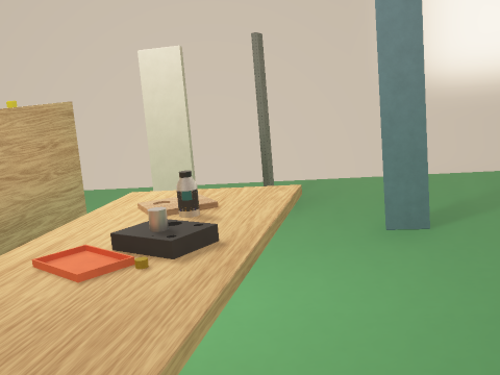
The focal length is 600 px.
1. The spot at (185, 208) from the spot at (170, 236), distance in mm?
301
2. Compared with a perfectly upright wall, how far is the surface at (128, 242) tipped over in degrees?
0
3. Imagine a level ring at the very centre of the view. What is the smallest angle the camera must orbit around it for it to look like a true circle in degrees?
80
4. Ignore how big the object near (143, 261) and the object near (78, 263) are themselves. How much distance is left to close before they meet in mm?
14
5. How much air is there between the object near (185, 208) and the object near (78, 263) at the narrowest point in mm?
294
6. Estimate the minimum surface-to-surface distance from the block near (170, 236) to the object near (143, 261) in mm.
45
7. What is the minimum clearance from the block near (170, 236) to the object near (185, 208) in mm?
146
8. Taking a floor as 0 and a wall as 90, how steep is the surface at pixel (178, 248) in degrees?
90
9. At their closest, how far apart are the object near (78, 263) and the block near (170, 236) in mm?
33
